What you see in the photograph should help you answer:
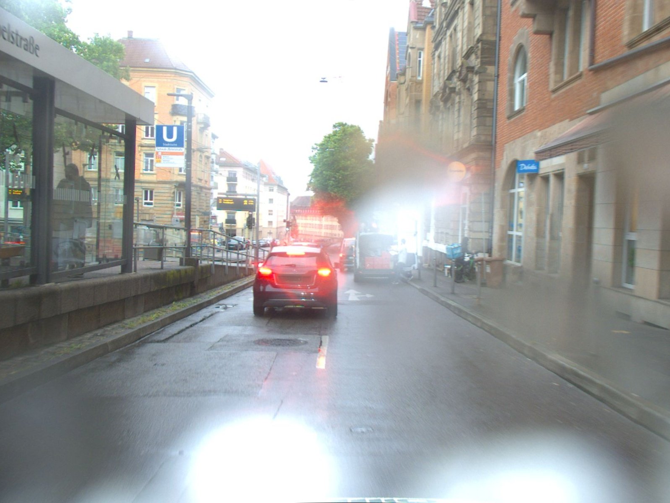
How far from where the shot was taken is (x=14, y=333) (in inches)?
294

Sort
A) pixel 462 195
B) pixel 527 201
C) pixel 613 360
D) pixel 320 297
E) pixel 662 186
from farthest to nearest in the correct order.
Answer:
1. pixel 462 195
2. pixel 527 201
3. pixel 320 297
4. pixel 662 186
5. pixel 613 360

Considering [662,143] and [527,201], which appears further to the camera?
[527,201]

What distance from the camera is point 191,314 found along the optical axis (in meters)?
14.3

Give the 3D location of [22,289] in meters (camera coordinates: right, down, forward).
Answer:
(-3.86, 0.45, 8.44)

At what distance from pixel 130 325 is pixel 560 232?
10788 millimetres

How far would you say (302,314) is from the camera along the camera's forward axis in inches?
525

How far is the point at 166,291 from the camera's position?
14.4 meters

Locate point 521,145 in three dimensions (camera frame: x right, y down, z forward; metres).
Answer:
(5.53, -2.99, 19.88)

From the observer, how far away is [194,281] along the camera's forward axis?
1654cm

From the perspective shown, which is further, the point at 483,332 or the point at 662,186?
the point at 483,332

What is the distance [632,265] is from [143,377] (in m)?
9.26

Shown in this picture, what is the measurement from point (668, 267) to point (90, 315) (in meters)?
9.09

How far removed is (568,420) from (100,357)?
590 centimetres

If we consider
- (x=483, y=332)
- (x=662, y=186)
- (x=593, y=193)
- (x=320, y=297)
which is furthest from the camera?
(x=593, y=193)

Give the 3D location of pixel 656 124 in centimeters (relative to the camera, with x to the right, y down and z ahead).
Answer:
(404, -152, 839)

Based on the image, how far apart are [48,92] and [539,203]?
13.1 m

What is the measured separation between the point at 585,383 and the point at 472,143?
19.5 m

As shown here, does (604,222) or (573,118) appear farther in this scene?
(573,118)

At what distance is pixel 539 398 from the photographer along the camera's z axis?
7.15 metres

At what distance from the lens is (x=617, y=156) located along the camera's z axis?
12.9 m

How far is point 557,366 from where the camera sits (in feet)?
27.1

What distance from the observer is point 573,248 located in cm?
1516
